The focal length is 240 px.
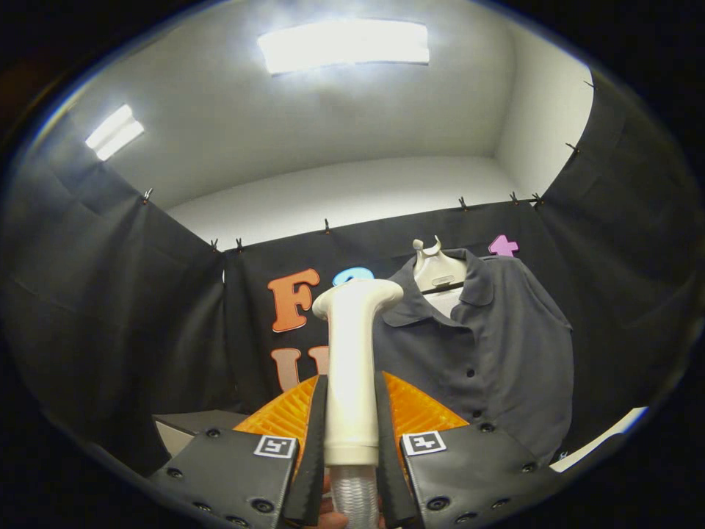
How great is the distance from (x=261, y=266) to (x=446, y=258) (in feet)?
3.43

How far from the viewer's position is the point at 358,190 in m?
2.00

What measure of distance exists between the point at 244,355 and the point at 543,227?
6.028 ft

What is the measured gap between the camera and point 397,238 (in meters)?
1.20

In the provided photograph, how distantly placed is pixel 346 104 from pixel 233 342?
211.2cm

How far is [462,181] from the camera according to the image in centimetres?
193.2

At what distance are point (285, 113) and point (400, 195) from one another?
50.36 inches

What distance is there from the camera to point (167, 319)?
2.547 ft

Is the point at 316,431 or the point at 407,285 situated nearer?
the point at 316,431

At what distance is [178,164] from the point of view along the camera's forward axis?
177.3 centimetres

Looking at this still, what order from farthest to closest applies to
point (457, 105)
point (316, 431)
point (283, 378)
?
point (457, 105)
point (283, 378)
point (316, 431)

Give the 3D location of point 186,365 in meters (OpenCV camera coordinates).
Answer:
(-0.725, 0.495, 0.773)

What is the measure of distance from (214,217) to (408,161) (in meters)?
2.06

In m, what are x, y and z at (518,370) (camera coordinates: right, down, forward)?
(0.298, 0.213, 0.315)

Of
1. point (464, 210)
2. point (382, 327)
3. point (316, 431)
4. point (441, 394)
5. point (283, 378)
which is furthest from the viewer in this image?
point (464, 210)

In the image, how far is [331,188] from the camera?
2057 millimetres

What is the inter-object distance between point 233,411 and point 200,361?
35.4 centimetres

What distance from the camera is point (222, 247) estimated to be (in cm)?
136.9

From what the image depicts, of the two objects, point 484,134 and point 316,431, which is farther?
point 484,134

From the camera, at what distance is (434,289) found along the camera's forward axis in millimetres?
469

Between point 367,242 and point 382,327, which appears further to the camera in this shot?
point 367,242

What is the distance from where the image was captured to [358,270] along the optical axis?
3.773 ft

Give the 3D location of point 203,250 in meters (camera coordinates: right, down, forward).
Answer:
(-0.816, -0.098, 1.145)
